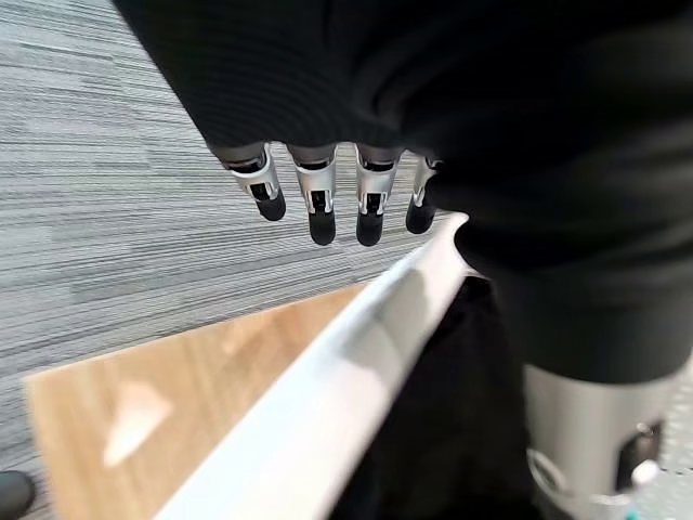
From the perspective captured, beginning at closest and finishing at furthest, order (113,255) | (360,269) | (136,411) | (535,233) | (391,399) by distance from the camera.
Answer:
(535,233)
(391,399)
(136,411)
(113,255)
(360,269)

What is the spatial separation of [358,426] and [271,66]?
0.10m

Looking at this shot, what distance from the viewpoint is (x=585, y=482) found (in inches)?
2.99

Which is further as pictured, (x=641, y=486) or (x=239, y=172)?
(x=239, y=172)

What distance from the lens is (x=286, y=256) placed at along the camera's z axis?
69.7 cm

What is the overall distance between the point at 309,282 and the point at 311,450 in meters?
0.62

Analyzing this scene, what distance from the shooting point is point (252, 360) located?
19.1 cm

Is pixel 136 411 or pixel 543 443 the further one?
pixel 136 411

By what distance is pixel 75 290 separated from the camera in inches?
18.80

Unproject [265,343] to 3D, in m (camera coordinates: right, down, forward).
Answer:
(-0.052, 0.037, 0.198)

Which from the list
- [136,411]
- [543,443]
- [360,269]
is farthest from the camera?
[360,269]

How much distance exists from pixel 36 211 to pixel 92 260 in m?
0.10

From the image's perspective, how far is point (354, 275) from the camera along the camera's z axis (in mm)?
782

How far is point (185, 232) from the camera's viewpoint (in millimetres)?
595

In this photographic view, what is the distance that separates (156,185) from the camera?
0.59m

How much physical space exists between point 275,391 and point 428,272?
83 millimetres

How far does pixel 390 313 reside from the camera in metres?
0.13

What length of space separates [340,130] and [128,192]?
62.4 cm

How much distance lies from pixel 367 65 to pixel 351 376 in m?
0.09

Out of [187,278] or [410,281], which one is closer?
[410,281]

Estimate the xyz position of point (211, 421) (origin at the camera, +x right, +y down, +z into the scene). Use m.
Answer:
(-0.072, 0.071, 0.171)

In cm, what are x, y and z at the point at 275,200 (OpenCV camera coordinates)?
(-3.5, -3.6, 15.1)

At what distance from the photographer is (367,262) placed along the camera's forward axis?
818 millimetres
